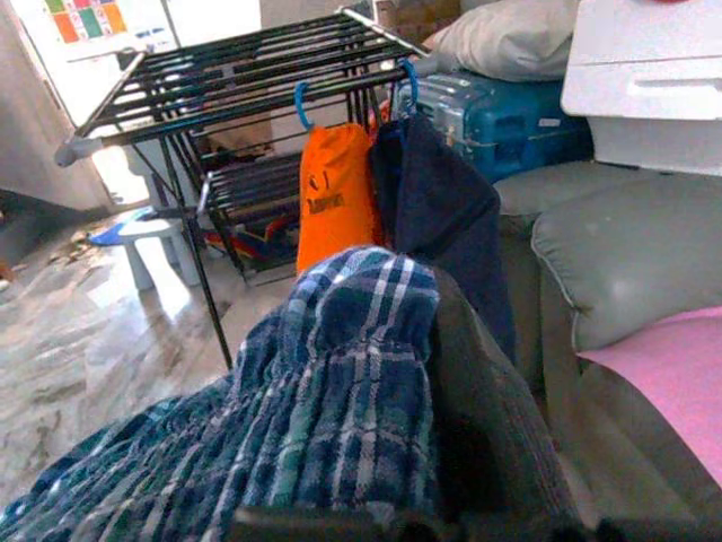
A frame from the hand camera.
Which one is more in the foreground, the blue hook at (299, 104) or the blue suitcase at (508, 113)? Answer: The blue hook.
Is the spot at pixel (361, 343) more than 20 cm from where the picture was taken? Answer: No.
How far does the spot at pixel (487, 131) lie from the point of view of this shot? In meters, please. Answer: Roughly 0.943 m.
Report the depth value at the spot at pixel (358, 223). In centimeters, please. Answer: 67.3 cm from the camera.
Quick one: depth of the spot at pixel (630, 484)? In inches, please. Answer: About 24.2 in.
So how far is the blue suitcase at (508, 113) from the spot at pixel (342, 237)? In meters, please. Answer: Just about 0.502 m.
